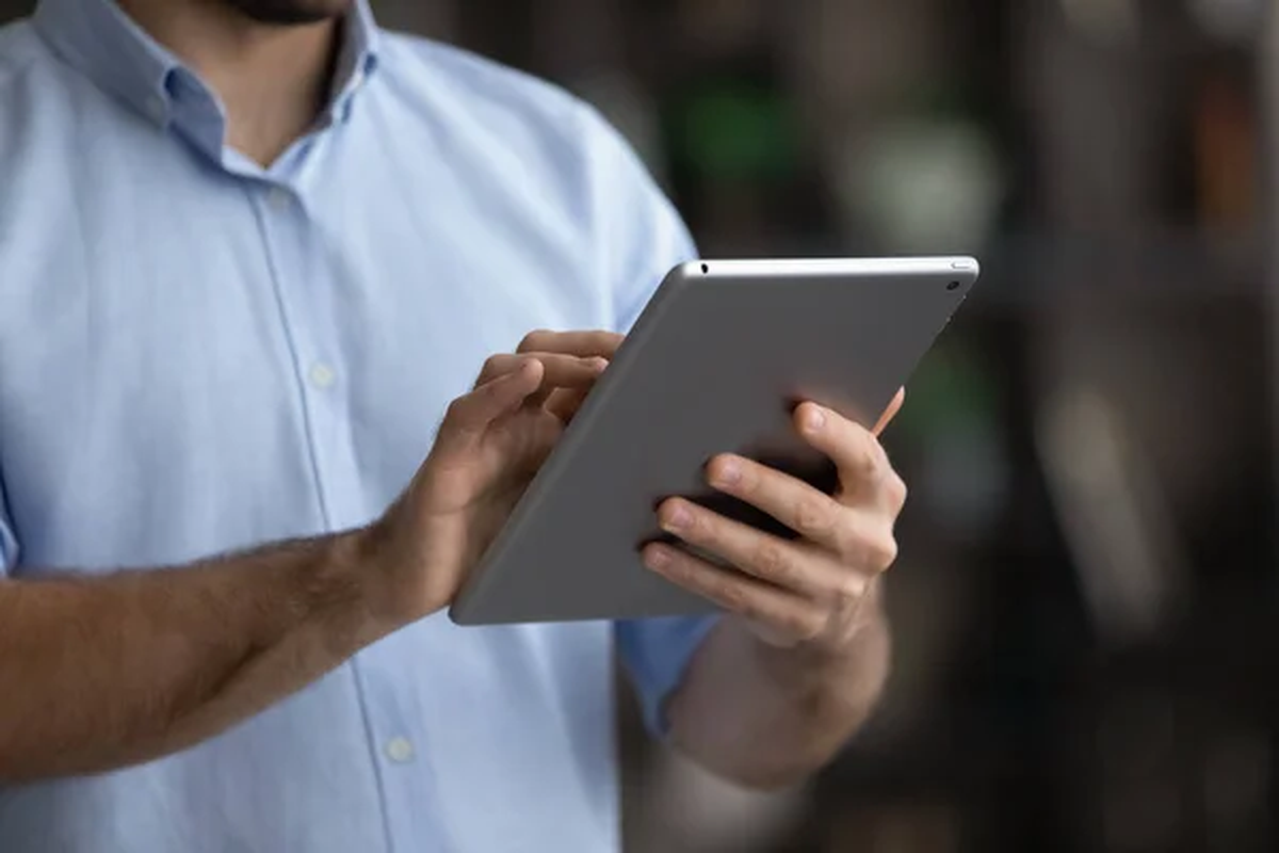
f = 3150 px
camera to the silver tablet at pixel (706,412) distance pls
Somewhere near 53.1 inches.
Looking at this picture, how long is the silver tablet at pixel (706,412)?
close to 10.6 inches
